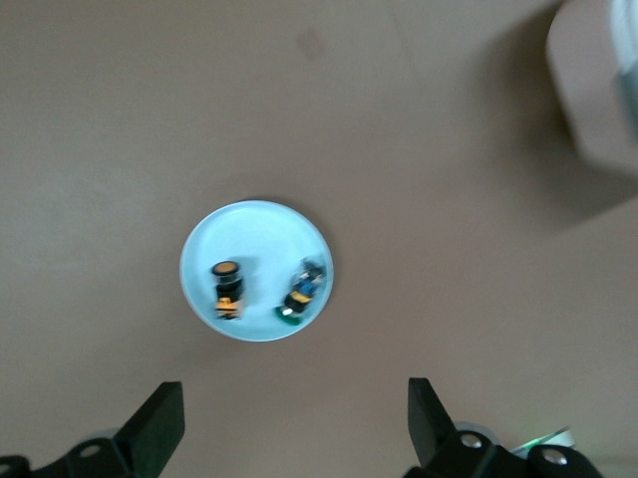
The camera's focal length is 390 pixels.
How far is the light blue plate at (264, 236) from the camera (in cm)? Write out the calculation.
Physical size ≈ 18.9 cm
Opposite edges: (180, 270), (333, 270)
Apparent size = 333 − 180 = 153 px
Depth = focal length × physical size ÷ apparent size = 390 × 18.9 ÷ 153 = 48.2 cm
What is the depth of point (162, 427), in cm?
13.2
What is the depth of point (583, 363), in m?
0.548
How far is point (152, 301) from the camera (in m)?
0.504
